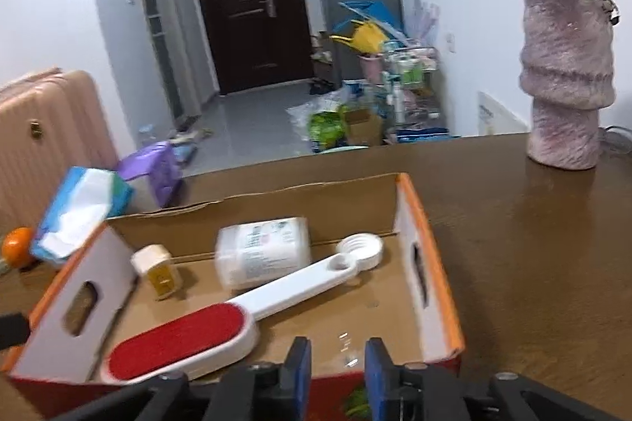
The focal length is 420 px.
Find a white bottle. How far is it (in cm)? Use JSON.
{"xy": [263, 250], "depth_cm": 36.7}
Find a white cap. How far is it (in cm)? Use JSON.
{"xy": [361, 248], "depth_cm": 39.0}
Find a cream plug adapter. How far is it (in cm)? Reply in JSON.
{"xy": [156, 270], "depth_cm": 38.0}
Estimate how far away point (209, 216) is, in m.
0.411
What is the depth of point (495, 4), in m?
1.098
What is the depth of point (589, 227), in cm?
39.6
